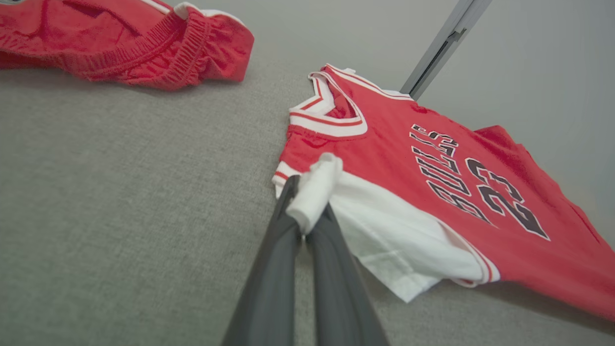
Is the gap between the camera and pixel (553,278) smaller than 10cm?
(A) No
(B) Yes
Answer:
A
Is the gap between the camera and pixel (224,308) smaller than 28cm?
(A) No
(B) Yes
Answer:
B
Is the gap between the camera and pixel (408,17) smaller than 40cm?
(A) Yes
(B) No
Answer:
B
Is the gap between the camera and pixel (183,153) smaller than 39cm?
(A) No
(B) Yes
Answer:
B
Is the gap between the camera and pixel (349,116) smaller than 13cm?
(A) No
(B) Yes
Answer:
A
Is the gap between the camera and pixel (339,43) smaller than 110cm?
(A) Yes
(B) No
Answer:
A
